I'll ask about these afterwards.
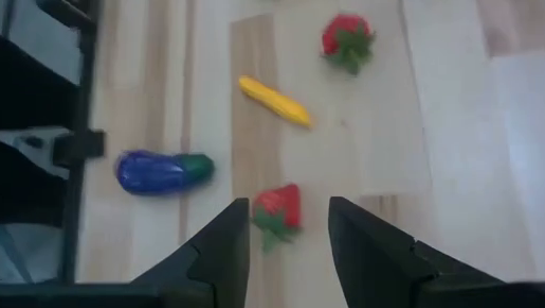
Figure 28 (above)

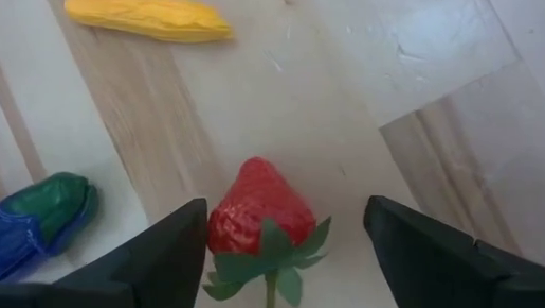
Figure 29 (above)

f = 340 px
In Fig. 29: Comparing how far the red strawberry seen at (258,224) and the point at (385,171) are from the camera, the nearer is the red strawberry seen at (258,224).
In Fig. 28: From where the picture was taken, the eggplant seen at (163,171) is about 9.6 inches away.
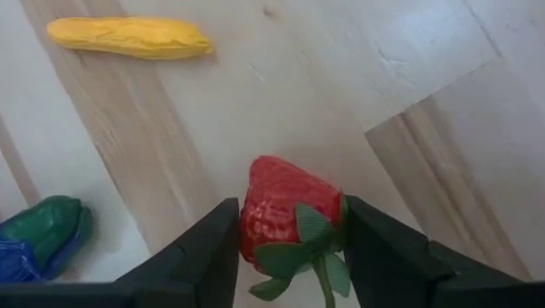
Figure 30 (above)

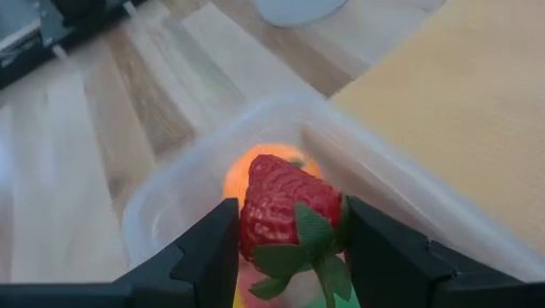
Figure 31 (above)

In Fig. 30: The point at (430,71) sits 4.1 inches from the camera.
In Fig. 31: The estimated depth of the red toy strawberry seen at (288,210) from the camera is 3.6 inches.
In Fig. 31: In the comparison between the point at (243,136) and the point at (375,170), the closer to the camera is the point at (375,170).
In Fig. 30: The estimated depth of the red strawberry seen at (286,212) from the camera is 3.6 inches.
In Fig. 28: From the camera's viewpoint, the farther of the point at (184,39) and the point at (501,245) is the point at (184,39).
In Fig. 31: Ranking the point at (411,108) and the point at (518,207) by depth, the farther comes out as the point at (411,108).
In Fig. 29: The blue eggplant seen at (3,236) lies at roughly 4.6 inches from the camera.
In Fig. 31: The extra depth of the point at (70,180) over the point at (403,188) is 5.5 inches.
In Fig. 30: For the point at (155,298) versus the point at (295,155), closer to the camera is the point at (155,298).
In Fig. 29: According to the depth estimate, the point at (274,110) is 4.6 inches from the camera.
